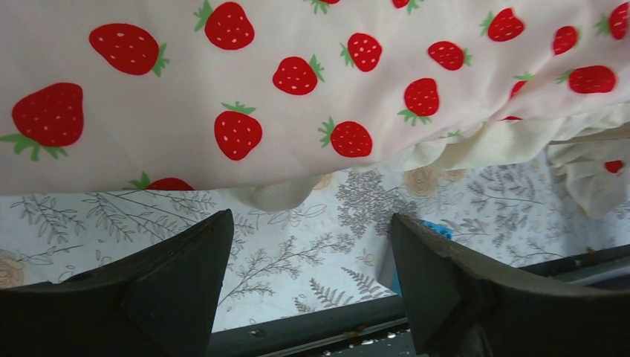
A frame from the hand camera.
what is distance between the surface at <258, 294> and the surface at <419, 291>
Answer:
approximately 16.7 centimeters
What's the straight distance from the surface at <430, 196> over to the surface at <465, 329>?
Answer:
approximately 24.1 centimeters
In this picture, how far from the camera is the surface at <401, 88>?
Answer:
approximately 13.1 centimeters
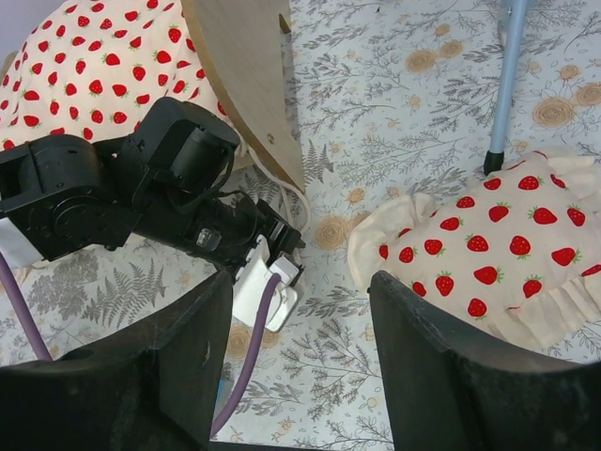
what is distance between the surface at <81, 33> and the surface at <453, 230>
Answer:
approximately 51.5 centimeters
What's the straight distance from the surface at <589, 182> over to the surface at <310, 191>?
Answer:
approximately 30.0 centimeters
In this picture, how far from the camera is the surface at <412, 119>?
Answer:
approximately 51.1 centimeters
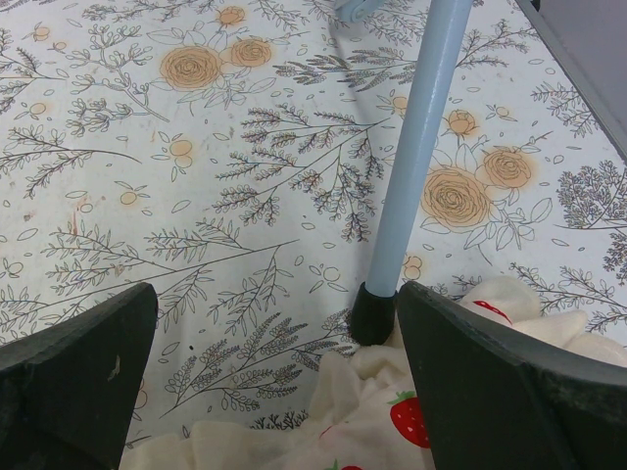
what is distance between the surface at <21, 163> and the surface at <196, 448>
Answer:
approximately 18.8 centimeters
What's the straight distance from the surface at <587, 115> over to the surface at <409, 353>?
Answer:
approximately 23.0 centimeters
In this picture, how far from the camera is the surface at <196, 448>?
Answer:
approximately 14.5 centimeters
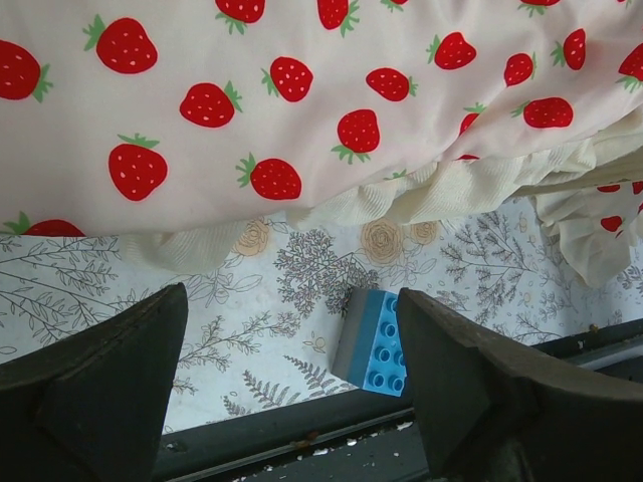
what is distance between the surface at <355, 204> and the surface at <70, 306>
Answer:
approximately 16.2 centimeters
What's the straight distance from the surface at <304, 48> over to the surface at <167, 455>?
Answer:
approximately 24.4 centimeters
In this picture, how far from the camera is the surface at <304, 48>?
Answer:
approximately 15.4 centimeters
